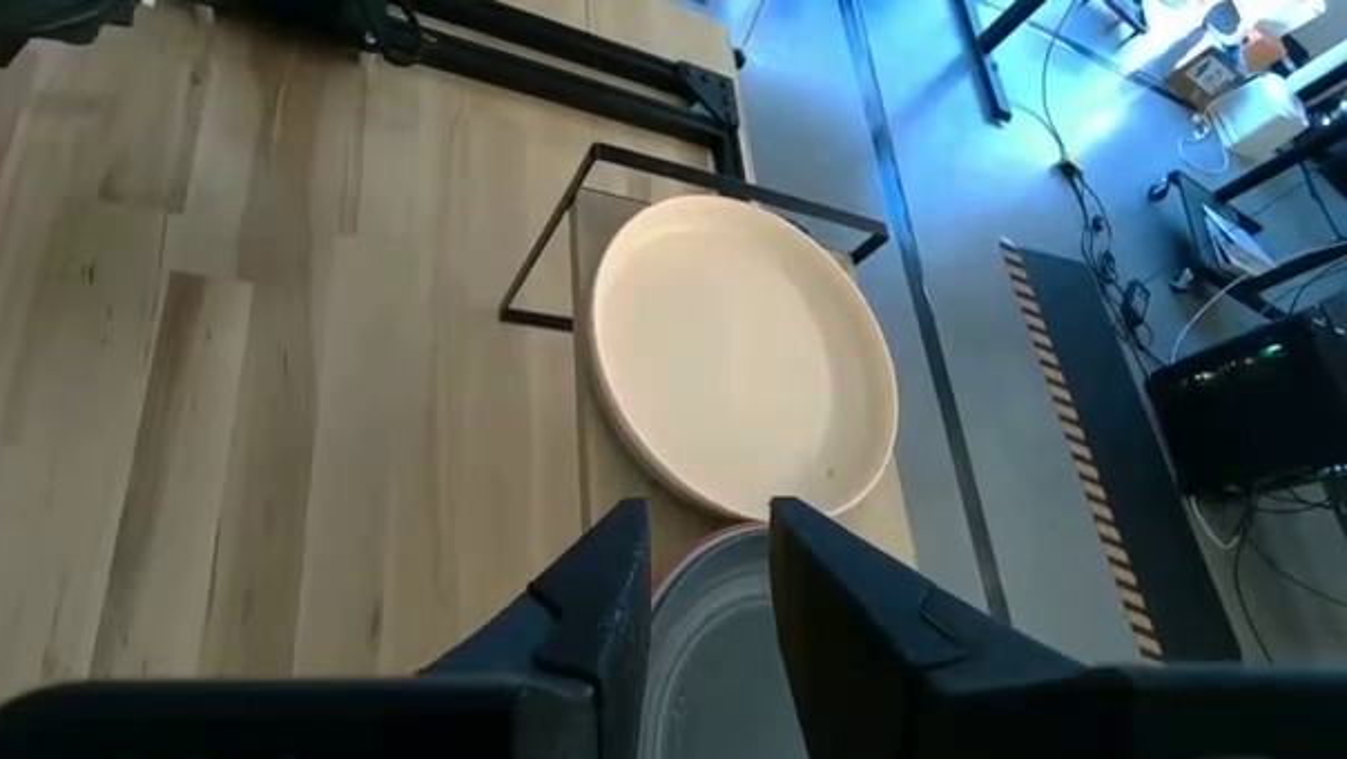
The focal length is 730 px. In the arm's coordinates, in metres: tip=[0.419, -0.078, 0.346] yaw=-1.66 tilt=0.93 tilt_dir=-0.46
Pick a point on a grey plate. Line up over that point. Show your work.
Grey plate: at (705, 637)
Where the gripper would land: (384, 707)
Error right in the image ≈ 0.098 m
Error up in the image ≈ 0.018 m
Image right, in the arm's axes = (cos(yaw), sin(yaw)) = (cos(-1.66), sin(-1.66)) = (-0.089, -0.996)
Image up, in the arm's axes = (-sin(yaw), cos(yaw)) = (0.996, -0.089)
Move = error right × image right + error up × image up = 0.098 × (-0.089, -0.996) + 0.018 × (0.996, -0.089) = (0.009, -0.099) m
Target = tip + move = (0.419, -0.078) + (0.009, -0.099) = (0.428, -0.177) m
Distance to move = √(0.009² + (-0.099)²) = 0.099 m
Lined up to begin with (within 0.02 m)? 0.099 ≥ 0.02, so no
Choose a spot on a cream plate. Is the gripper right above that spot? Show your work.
Cream plate: at (743, 353)
Where the gripper would land: (384, 707)
Error right in the image ≈ 0.144 m
Error up in the image ≈ 0.179 m
Image right, in the arm's axes = (cos(yaw), sin(yaw)) = (cos(-1.66), sin(-1.66)) = (-0.089, -0.996)
Image up, in the arm's axes = (-sin(yaw), cos(yaw)) = (0.996, -0.089)
Move = error right × image right + error up × image up = 0.144 × (-0.089, -0.996) + 0.179 × (0.996, -0.089) = (0.165, -0.159) m
Target = tip + move = (0.419, -0.078) + (0.165, -0.159) = (0.584, -0.237) m
Distance to move = √(0.165² + (-0.159)²) = 0.229 m
Lined up (within 0.02 m)? 0.229 ≥ 0.02, so no
